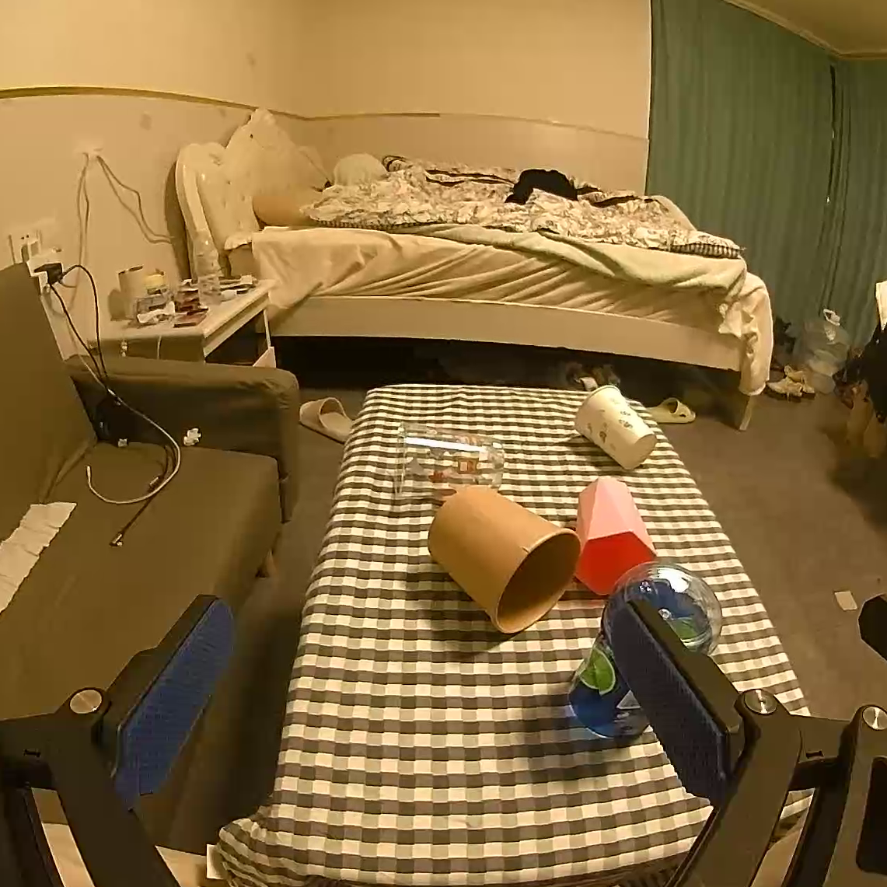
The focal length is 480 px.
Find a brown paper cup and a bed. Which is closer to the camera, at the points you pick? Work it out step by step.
Brown paper cup: at (502, 557), depth ≈ 30.5 cm
Bed: at (479, 262), depth ≈ 141.0 cm
Comparison: 30.5 < 141.0
Closer: brown paper cup
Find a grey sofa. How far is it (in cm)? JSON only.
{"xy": [12, 518], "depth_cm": 65.8}
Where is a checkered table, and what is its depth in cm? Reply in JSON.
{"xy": [440, 752], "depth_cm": 26.2}
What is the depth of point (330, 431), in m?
1.489
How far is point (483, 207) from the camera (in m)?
1.482
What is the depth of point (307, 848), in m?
0.204
